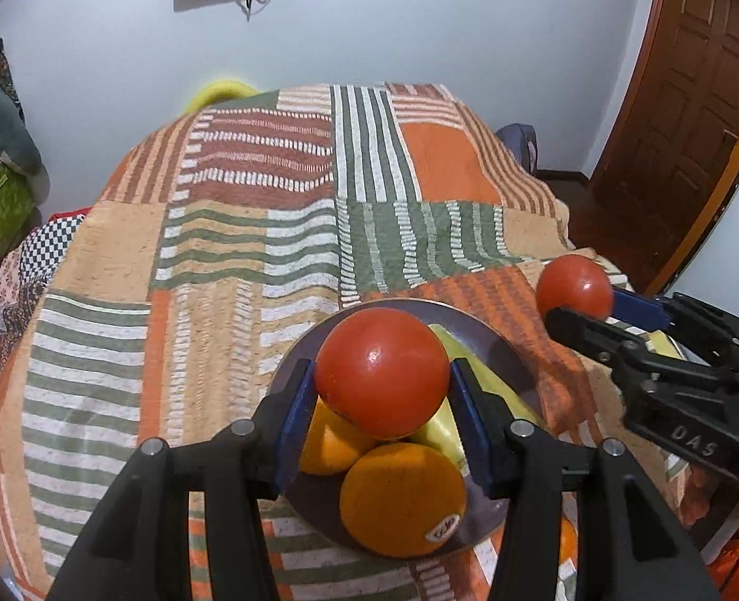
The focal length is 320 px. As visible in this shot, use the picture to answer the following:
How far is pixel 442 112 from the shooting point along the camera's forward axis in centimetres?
47.6

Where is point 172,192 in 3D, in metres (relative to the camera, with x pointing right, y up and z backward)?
(-0.224, 0.118, -0.299)

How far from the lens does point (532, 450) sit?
2.58 inches

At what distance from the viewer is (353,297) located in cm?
29.1

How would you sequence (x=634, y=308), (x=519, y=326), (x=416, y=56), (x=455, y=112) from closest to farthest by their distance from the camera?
(x=634, y=308) → (x=519, y=326) → (x=455, y=112) → (x=416, y=56)

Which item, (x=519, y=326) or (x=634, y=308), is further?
(x=519, y=326)

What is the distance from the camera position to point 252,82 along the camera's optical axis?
893 mm

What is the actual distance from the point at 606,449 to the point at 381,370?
0.235 ft

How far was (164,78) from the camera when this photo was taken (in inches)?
29.35

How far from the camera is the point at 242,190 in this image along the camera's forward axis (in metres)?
0.319

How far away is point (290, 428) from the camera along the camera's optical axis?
0.277ft

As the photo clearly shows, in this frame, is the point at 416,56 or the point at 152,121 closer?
the point at 152,121

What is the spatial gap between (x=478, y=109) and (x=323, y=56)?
0.746 metres

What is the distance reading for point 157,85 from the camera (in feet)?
2.469

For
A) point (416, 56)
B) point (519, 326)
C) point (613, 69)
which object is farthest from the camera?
point (613, 69)

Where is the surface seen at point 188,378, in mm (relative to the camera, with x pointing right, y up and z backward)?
(-141, -62, -217)

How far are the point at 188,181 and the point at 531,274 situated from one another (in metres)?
0.391

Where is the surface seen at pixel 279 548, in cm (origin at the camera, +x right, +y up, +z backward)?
(-5.7, -15.3, -14.9)

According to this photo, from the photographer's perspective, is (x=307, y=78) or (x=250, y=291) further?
(x=307, y=78)

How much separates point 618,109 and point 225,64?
6.908 feet

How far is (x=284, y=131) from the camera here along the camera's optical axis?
38.0 cm

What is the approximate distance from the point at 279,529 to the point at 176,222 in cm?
29.3

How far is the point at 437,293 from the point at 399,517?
202 millimetres
